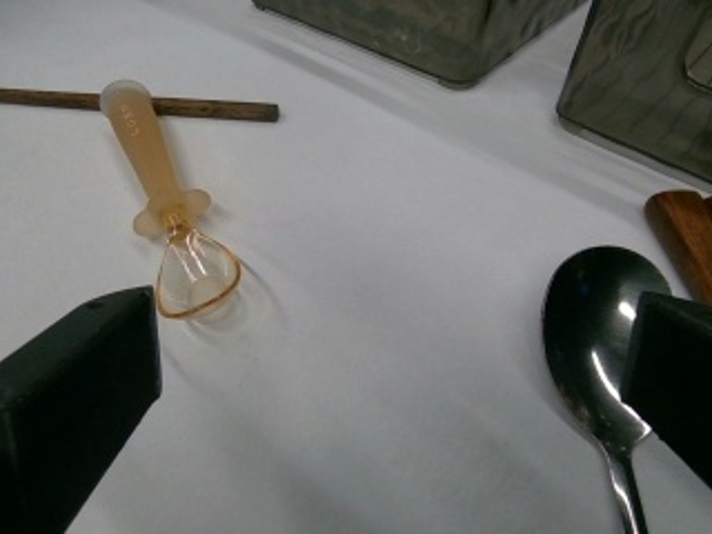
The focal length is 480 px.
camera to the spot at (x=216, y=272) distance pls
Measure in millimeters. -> 154 millimeters
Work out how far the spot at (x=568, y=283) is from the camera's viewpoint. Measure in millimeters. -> 129 millimeters
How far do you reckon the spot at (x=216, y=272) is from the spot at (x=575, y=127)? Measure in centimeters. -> 14.9 centimeters
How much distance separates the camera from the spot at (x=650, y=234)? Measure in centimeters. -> 16.0 centimeters
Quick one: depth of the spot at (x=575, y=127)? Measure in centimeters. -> 19.4 centimeters
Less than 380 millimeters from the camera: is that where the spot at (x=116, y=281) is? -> yes
